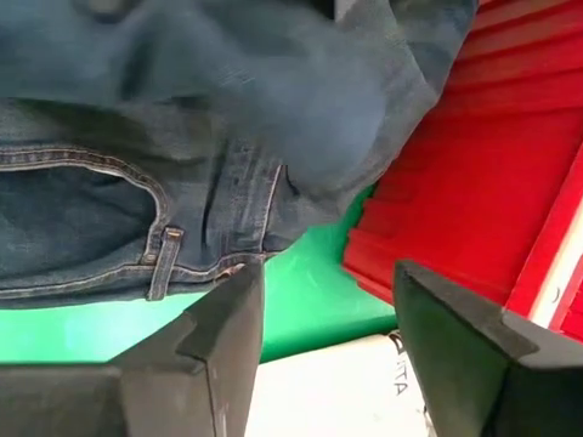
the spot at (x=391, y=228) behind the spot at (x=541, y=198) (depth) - 11.4 cm
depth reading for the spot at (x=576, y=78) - 25.7 cm
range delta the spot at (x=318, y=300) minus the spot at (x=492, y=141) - 11.4 cm
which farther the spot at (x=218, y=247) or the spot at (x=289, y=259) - the spot at (x=289, y=259)
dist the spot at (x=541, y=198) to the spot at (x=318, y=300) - 23.0 cm
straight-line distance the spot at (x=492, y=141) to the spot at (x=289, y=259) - 20.0 cm
